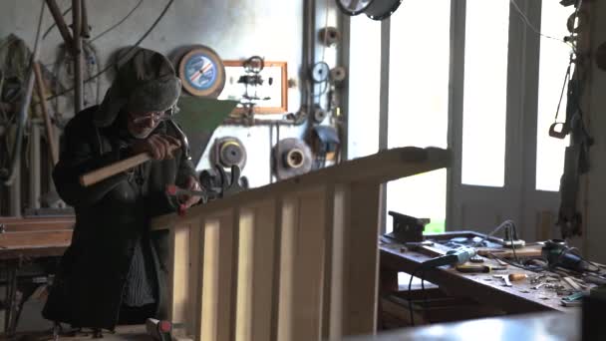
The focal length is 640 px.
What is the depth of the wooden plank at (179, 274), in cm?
172.9
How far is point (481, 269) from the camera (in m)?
2.242
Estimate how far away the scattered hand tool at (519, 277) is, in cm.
213.7
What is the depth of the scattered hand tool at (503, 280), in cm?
212.5
